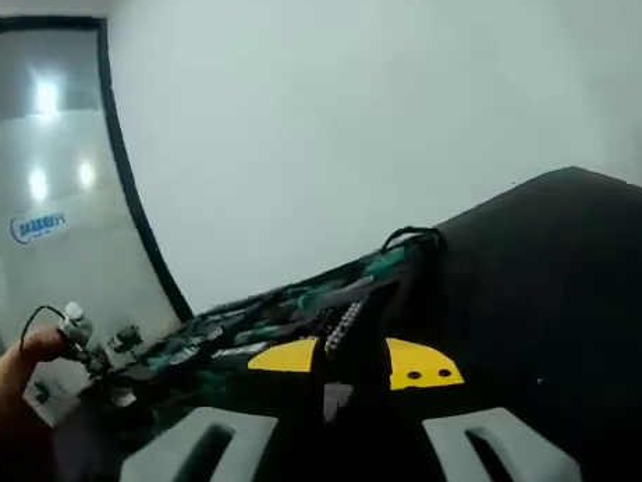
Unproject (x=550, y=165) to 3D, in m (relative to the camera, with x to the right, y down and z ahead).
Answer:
(0.407, -0.126, 0.393)

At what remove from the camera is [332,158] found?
0.590m

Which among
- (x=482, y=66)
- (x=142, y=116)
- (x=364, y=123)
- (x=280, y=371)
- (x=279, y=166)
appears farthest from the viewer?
(x=142, y=116)

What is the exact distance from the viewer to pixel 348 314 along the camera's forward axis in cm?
25.1

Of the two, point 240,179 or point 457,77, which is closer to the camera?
point 457,77

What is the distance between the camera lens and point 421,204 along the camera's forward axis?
1.762 ft

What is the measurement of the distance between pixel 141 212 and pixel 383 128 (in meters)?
0.982

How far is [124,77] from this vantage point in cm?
89.4

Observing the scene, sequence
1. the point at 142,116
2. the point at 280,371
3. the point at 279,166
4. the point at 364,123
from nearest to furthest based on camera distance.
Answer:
the point at 280,371, the point at 364,123, the point at 279,166, the point at 142,116

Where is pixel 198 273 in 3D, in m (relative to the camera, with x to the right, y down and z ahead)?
(-0.423, 0.120, 0.951)

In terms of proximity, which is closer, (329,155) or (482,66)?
(482,66)

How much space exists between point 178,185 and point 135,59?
59.9cm

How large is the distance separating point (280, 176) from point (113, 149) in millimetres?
884

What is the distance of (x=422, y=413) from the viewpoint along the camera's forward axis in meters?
0.067

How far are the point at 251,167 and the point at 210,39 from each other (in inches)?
15.79

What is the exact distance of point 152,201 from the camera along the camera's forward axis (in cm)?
96.8

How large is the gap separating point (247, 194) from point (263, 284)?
0.254 m

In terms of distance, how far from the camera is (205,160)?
0.770m

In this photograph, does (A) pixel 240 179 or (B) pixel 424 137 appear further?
(A) pixel 240 179

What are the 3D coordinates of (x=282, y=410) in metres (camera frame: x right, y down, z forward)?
(-0.012, 0.047, 0.072)

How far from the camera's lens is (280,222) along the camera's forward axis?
2.323 feet

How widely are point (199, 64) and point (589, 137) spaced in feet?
3.161

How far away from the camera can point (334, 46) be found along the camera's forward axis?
50.3 centimetres
